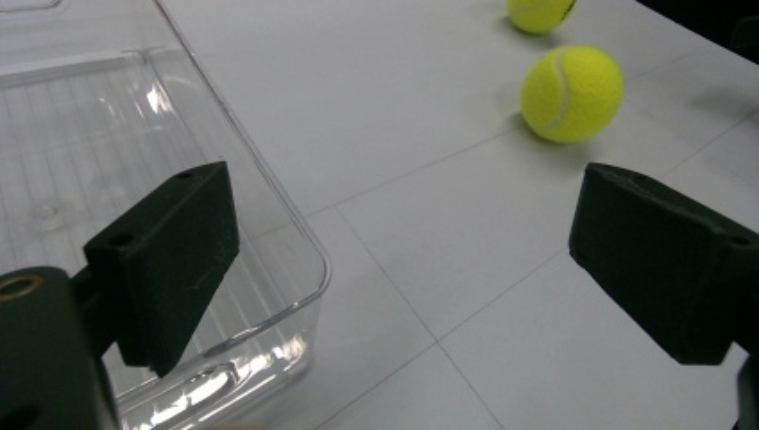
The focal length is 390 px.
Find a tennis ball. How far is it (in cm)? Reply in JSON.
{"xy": [573, 86], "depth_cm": 24.9}
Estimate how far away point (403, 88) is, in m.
0.30
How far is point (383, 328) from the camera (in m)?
0.18
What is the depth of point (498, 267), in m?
0.21
